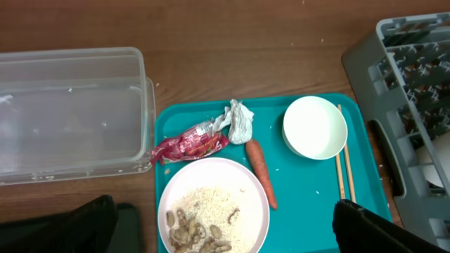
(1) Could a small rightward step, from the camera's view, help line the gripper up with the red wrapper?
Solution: no
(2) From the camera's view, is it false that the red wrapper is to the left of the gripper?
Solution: no
